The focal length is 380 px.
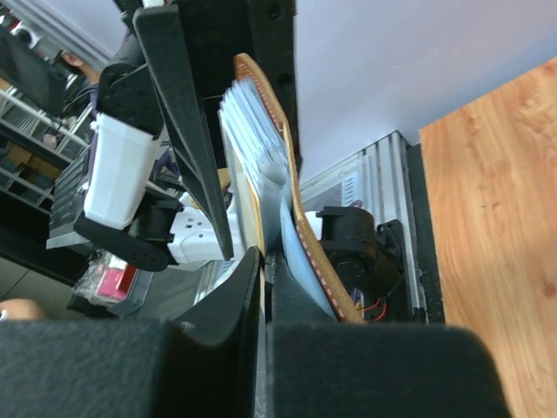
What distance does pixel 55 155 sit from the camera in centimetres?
401.0

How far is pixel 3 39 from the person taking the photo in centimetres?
51.6

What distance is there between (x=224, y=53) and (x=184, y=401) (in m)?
0.18

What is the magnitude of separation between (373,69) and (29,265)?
3959 millimetres

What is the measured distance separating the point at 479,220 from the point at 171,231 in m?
0.40

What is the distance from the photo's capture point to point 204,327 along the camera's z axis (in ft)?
0.24

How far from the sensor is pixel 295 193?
12.7 cm

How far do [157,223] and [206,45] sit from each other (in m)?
0.33

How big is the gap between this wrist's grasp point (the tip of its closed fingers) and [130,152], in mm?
260

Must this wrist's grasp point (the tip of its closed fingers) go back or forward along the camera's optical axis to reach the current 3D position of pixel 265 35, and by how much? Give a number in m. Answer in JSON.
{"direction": "forward", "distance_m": 0.030}

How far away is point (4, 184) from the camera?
13.291ft

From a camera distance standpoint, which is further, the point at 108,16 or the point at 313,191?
the point at 313,191

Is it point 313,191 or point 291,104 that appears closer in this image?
point 291,104

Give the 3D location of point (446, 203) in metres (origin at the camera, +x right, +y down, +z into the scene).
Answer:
(0.243, -0.008, 0.538)

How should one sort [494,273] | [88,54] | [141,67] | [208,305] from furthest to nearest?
[88,54]
[494,273]
[141,67]
[208,305]

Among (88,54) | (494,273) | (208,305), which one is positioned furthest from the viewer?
(88,54)

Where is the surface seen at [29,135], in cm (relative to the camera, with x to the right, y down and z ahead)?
(-259.9, -76.8, 389.4)

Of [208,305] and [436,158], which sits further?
[436,158]

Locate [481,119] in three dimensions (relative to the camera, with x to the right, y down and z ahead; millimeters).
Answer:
(315, -138, 572)

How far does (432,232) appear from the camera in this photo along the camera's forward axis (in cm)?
54.8

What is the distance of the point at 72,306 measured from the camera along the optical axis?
3614 millimetres

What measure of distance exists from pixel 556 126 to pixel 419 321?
1.006ft

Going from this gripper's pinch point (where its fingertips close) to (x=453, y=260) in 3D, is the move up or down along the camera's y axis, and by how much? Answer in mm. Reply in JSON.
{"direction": "down", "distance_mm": 48}

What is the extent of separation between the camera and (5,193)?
4.03 m

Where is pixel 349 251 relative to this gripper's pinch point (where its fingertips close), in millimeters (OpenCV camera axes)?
(87, 30, 287)

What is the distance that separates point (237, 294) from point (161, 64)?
130mm

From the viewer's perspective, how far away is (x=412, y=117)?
2.230 ft
